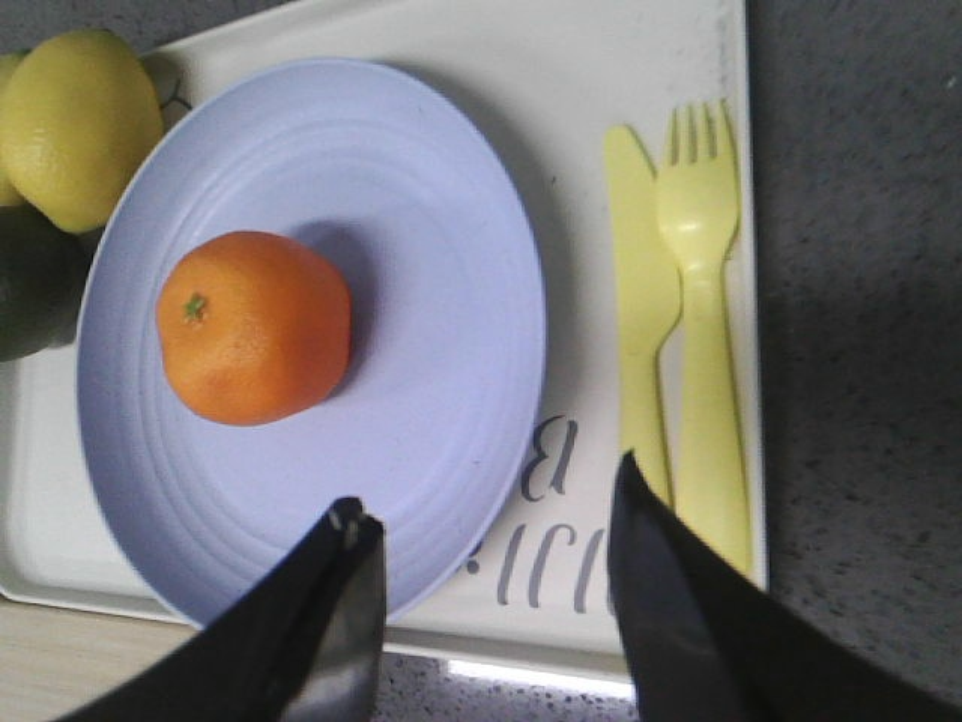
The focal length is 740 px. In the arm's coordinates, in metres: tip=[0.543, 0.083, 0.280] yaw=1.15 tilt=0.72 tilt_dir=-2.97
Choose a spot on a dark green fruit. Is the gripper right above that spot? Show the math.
Dark green fruit: pixel (35, 286)
Where the gripper would land: (692, 523)
Offset right in the image ~ -0.268 m
Offset up in the image ~ 0.108 m
Image right, in the arm's axes = (cos(yaw), sin(yaw)) = (cos(1.15), sin(1.15)) = (0.408, 0.913)
Image up, in the arm's axes = (-sin(yaw), cos(yaw)) = (-0.913, 0.408)
Move = offset right * image right + offset up * image up = -0.268 * (0.408, 0.913) + 0.108 * (-0.913, 0.408) = (-0.208, -0.201) m
Target = tip + move = (0.543, 0.083) + (-0.208, -0.201) = (0.335, -0.118) m
Distance to move = sqrt((-0.208)**2 + (-0.201)**2) = 0.289 m
Lined up (within 0.02 m)? 0.289 >= 0.02, so no
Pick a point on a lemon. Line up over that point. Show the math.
Lemon: pixel (75, 130)
Where the gripper would land: (692, 523)
Offset right in the image ~ -0.222 m
Offset up in the image ~ 0.164 m
Image right, in the arm's axes = (cos(yaw), sin(yaw)) = (cos(1.15), sin(1.15)) = (0.408, 0.913)
Image up, in the arm's axes = (-sin(yaw), cos(yaw)) = (-0.913, 0.408)
Move = offset right * image right + offset up * image up = -0.222 * (0.408, 0.913) + 0.164 * (-0.913, 0.408) = (-0.240, -0.136) m
Target = tip + move = (0.543, 0.083) + (-0.240, -0.136) = (0.303, -0.053) m
Distance to move = sqrt((-0.240)**2 + (-0.136)**2) = 0.276 m
Lined up before moving (within 0.02 m)? 0.276 >= 0.02, so no
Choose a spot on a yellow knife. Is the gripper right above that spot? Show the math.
Yellow knife: pixel (641, 318)
Where the gripper would land: (692, 523)
Offset right in the image ~ -0.009 m
Offset up in the image ~ 0.068 m
Image right, in the arm's axes = (cos(yaw), sin(yaw)) = (cos(1.15), sin(1.15)) = (0.408, 0.913)
Image up, in the arm's axes = (-sin(yaw), cos(yaw)) = (-0.913, 0.408)
Move = offset right * image right + offset up * image up = -0.009 * (0.408, 0.913) + 0.068 * (-0.913, 0.408) = (-0.066, 0.020) m
Target = tip + move = (0.543, 0.083) + (-0.066, 0.020) = (0.477, 0.103) m
Distance to move = sqrt((-0.066)**2 + 0.020**2) = 0.069 m
Lined up (within 0.02 m)? 0.069 >= 0.02, so no
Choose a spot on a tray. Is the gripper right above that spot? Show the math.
Tray: pixel (602, 74)
Where the gripper would land: (692, 523)
Offset right in the image ~ -0.016 m
Offset up in the image ~ 0.160 m
Image right, in the arm's axes = (cos(yaw), sin(yaw)) = (cos(1.15), sin(1.15)) = (0.408, 0.913)
Image up, in the arm's axes = (-sin(yaw), cos(yaw)) = (-0.913, 0.408)
Move = offset right * image right + offset up * image up = -0.016 * (0.408, 0.913) + 0.160 * (-0.913, 0.408) = (-0.153, 0.051) m
Target = tip + move = (0.543, 0.083) + (-0.153, 0.051) = (0.390, 0.134) m
Distance to move = sqrt((-0.153)**2 + 0.051**2) = 0.161 m
Lined up (within 0.02 m)? 0.161 >= 0.02, so no
